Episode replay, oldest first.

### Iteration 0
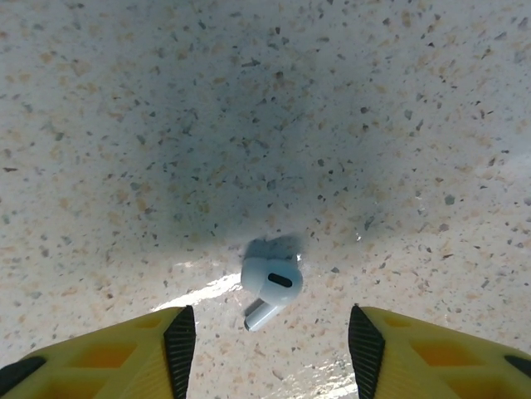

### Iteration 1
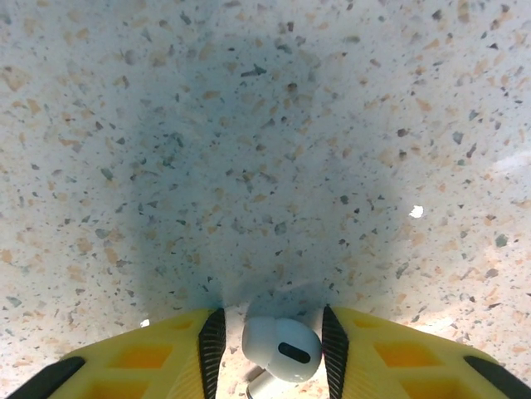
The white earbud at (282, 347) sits 1.0 centimetres from the gripper's fingertips.
